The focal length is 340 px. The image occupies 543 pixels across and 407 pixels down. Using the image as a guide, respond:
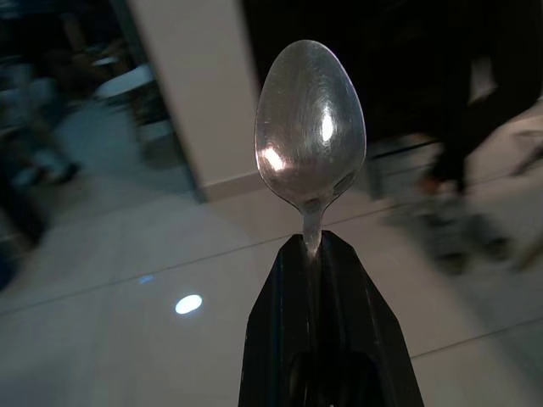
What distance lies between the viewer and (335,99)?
0.382 ft

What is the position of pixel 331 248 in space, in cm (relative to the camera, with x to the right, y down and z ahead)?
(1.5, 1.3, 8.9)

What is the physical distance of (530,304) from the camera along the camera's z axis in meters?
0.899

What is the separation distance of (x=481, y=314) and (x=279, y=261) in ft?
3.349

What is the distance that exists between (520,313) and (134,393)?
1.011 meters

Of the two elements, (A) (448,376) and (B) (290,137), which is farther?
(A) (448,376)

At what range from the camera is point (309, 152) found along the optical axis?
114mm

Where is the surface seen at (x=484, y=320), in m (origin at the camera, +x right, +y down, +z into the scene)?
(0.551, 0.314, 0.886)

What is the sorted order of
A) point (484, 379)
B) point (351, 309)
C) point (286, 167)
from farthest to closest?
point (484, 379) → point (286, 167) → point (351, 309)

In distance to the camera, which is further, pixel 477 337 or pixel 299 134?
pixel 477 337

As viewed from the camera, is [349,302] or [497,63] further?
[497,63]

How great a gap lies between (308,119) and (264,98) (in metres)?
0.020

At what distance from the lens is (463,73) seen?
3.082 feet

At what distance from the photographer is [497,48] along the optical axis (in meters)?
0.859

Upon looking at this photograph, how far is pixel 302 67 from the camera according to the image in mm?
121

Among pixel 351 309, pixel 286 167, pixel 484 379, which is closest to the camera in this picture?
pixel 351 309

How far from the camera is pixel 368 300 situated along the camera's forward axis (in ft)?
0.237

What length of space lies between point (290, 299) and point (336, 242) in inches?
1.09

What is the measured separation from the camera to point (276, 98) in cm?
12.1

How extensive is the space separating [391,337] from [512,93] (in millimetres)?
1028

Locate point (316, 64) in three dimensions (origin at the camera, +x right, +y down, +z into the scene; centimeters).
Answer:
(1.6, -4.8, 12.2)

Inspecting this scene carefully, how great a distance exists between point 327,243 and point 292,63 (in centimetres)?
6.9

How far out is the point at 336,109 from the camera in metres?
0.116
